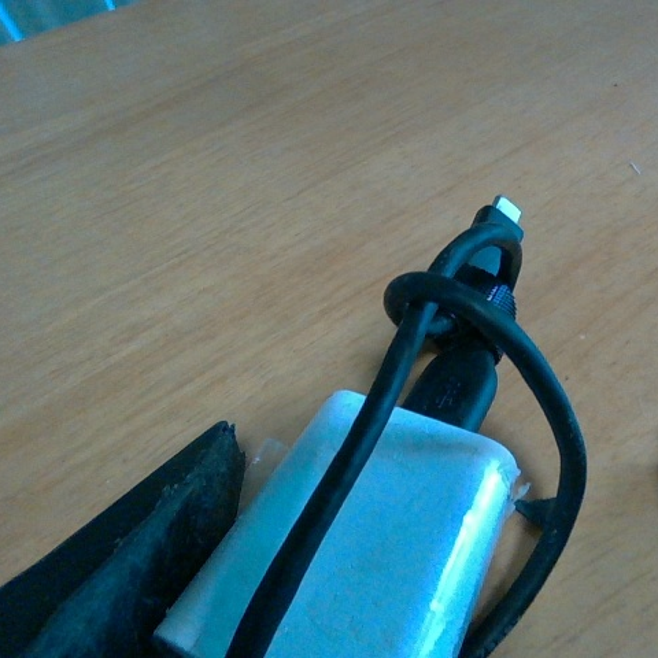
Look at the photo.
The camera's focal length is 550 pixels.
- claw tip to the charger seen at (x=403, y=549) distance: 26 millimetres.
